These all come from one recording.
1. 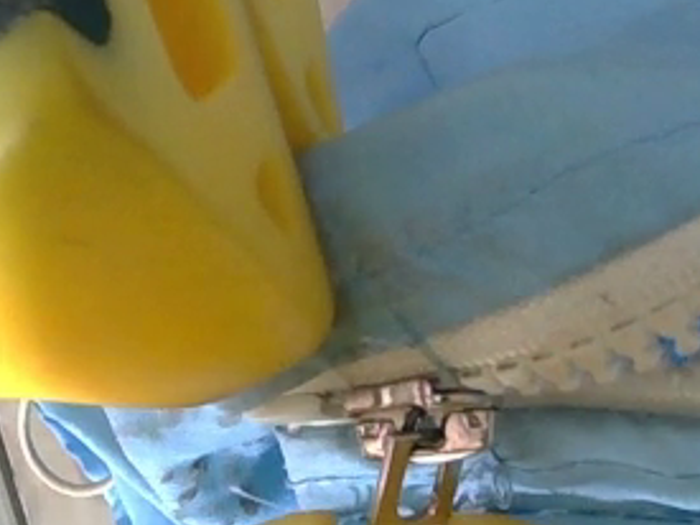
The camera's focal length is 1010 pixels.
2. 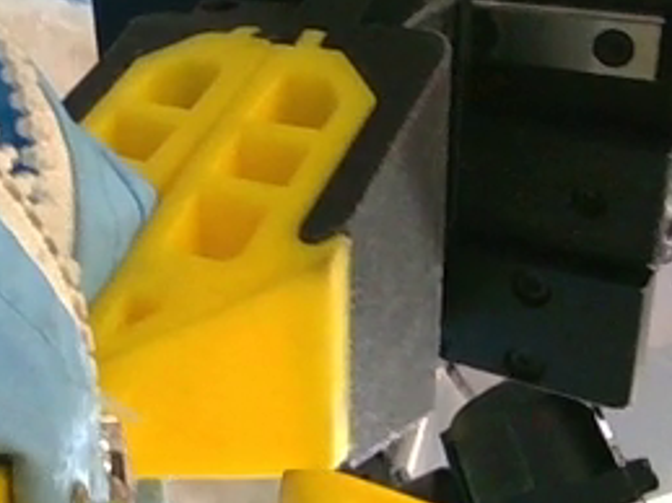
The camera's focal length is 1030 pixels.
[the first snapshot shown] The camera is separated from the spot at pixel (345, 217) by 8 cm.
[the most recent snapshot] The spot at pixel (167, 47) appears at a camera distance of 15 cm.
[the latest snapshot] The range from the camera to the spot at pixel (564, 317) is 17 cm.
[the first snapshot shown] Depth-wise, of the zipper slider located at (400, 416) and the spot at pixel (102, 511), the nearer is the zipper slider located at (400, 416).
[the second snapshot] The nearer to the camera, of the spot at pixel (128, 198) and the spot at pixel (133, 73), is the spot at pixel (128, 198).
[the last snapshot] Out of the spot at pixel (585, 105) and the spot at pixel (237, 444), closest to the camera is the spot at pixel (237, 444).
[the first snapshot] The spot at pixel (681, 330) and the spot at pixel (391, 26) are 16 cm apart.
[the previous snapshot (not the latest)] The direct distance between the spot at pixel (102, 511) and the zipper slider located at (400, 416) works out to 18 cm.
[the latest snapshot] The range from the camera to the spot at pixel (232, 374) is 12 cm.
